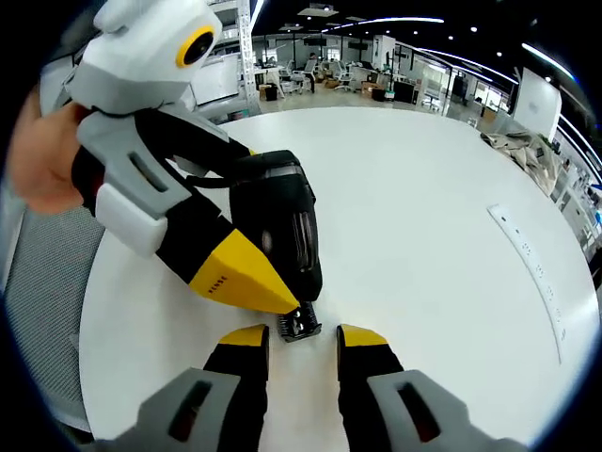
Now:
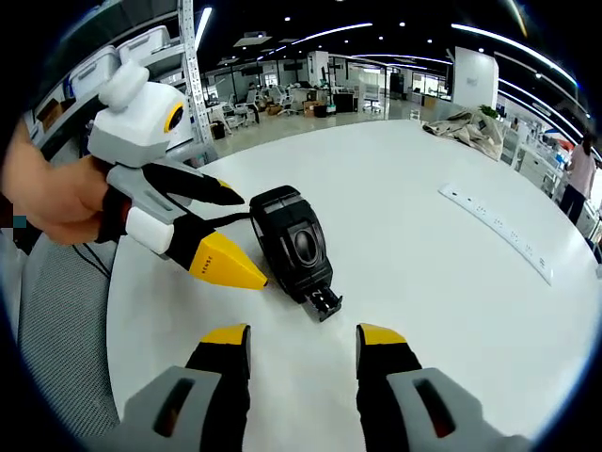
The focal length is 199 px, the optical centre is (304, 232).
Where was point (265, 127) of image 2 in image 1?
[319, 98]
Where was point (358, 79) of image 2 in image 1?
[422, 73]
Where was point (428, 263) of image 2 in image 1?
[453, 300]
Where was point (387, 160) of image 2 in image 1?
[436, 157]
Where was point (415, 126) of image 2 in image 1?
[472, 132]
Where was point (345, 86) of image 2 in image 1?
[408, 76]
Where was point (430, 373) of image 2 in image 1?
on the gripper
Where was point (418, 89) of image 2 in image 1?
[479, 99]
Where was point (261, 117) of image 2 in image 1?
[317, 87]
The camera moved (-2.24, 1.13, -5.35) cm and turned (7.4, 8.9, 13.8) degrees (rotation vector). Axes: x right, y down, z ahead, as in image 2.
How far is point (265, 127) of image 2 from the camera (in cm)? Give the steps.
Same point in image 1: (319, 98)
Lens distortion: too large to triangulate
Estimated depth ≈ 362.6 cm
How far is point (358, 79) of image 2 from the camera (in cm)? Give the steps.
Same point in image 1: (422, 73)
Lens distortion: too large to triangulate
Estimated depth ≈ 412.4 cm
